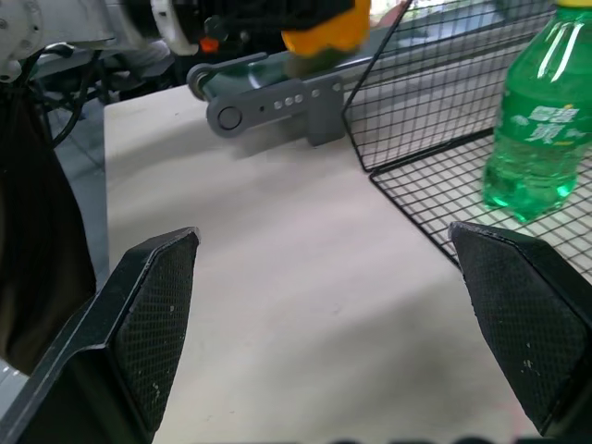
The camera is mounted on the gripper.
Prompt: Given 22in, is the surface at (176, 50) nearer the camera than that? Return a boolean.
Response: True

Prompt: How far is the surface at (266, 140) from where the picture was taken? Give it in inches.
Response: 16.0in.

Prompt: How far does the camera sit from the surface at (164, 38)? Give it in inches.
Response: 9.2in.

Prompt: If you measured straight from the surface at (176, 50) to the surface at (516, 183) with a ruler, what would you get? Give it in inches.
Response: 9.7in.

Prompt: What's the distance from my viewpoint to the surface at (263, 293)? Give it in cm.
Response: 24.8cm.

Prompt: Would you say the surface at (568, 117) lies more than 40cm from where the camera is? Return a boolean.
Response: False

